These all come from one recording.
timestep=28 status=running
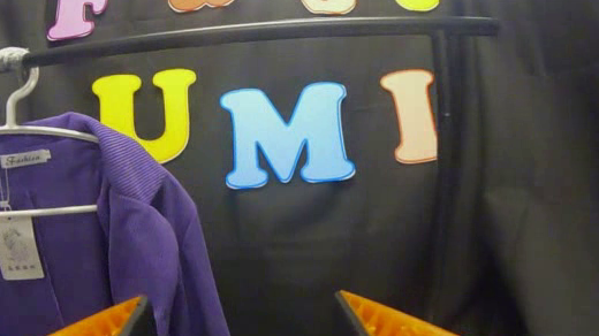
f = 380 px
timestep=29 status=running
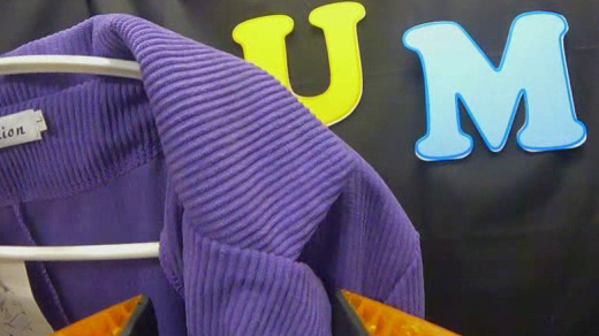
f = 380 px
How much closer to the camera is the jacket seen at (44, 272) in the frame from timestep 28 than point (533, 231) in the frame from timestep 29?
35.5 centimeters
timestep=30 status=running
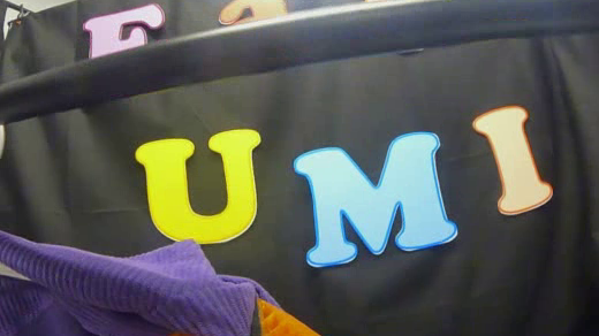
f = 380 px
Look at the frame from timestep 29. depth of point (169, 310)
17.0 centimeters
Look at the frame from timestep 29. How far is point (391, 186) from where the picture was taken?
79.9 centimeters
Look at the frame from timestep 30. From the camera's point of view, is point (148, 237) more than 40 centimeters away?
yes
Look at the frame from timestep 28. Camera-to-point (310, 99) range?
106.8 centimeters
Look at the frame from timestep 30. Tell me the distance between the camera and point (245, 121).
95.6 centimeters
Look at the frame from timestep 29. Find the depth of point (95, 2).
96.0 centimeters
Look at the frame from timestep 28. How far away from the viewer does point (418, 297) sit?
115.1 centimeters
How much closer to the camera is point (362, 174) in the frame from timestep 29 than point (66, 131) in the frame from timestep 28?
16.7 centimeters
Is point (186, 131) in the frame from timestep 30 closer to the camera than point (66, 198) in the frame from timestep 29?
no
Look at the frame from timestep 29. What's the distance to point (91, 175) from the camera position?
15.5 centimeters
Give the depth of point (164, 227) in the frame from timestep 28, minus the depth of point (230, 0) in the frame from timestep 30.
-64.9 centimeters
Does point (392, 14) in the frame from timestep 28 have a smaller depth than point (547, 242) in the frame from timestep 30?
no
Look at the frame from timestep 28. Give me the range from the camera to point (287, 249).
105.4 centimeters
